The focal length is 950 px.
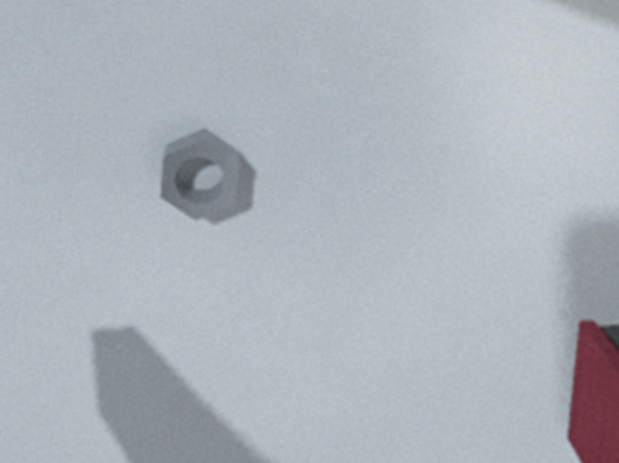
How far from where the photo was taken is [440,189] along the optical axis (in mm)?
170

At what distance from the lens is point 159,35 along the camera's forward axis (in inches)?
6.11

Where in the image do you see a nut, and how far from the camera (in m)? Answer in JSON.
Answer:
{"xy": [196, 198], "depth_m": 0.162}

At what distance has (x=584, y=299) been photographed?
0.180 m

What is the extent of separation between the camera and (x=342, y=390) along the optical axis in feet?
0.606

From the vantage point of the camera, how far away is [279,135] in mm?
164

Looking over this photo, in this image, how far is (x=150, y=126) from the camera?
0.529 ft

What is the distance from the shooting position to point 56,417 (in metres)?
0.183

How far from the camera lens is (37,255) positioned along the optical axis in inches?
6.67

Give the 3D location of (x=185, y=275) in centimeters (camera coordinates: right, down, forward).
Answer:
(-2.3, 0.8, 17.3)

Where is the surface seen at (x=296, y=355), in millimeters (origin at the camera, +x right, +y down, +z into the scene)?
(-3, 23, 181)
